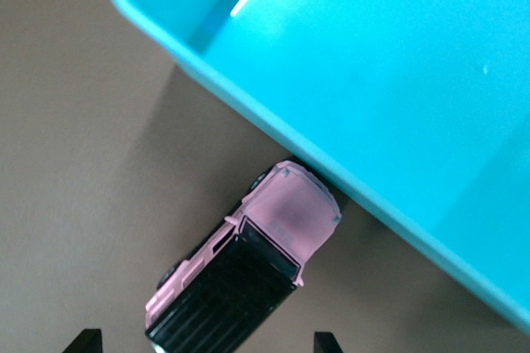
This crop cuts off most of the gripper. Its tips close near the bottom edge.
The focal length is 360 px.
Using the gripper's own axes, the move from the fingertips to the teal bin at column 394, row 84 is 109 mm right, 127 mm up and 67 mm forward.
